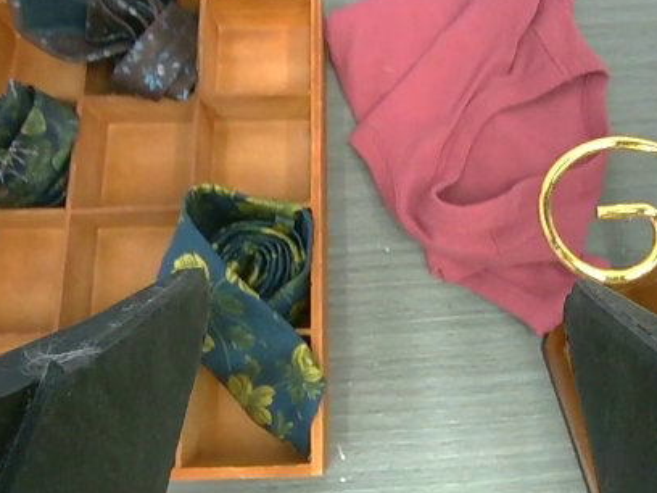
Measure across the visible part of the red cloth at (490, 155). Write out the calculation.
True size ≈ 18.2 cm
Edge pixels: (376, 183), (607, 128)
Apparent size = √((607 − 376)² + (183 − 128)²) = 237 px
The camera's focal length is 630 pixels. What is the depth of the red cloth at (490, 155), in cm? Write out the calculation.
Distance from the camera = focal length × true size / apparent size = 630 × 18.2 / 237 = 48.4 cm
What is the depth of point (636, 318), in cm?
11.2
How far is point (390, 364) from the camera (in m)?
0.446
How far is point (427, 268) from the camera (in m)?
0.465
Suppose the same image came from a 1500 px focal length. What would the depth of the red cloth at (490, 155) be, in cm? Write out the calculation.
Distance from the camera = focal length × true size / apparent size = 1500 × 18.2 / 237 = 115.2 cm
